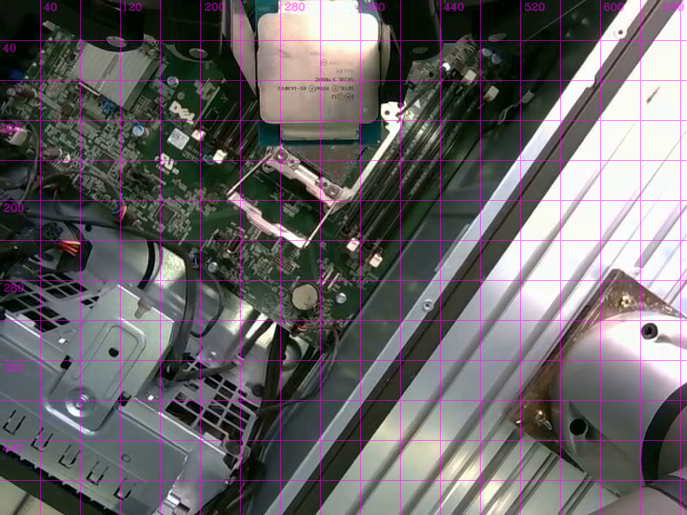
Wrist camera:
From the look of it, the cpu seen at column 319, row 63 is 14.3 cm from the camera.
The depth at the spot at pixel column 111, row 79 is 30.4 cm.
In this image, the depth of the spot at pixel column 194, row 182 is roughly 32.0 cm.
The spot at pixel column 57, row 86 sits 31.0 cm from the camera.
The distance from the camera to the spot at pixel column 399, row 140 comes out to 32.0 cm.
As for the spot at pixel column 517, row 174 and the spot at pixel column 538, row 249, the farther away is the spot at pixel column 538, row 249.
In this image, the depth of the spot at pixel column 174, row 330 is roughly 25.1 cm.
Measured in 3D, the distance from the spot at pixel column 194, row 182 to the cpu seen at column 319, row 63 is 20.6 cm.
